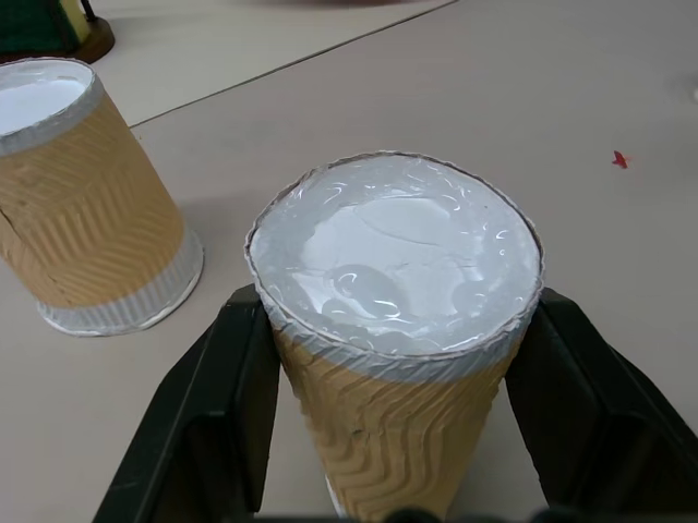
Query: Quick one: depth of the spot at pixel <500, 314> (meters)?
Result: Close to 0.070m.
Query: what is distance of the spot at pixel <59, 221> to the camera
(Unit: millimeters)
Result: Estimated at 142mm.
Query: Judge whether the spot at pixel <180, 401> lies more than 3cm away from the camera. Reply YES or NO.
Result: YES
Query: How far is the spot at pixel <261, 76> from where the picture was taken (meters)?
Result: 0.332m.
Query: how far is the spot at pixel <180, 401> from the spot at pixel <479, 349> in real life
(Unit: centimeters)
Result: About 4.5cm apart.
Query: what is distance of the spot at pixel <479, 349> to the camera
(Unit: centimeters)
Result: It's about 6.6cm away.
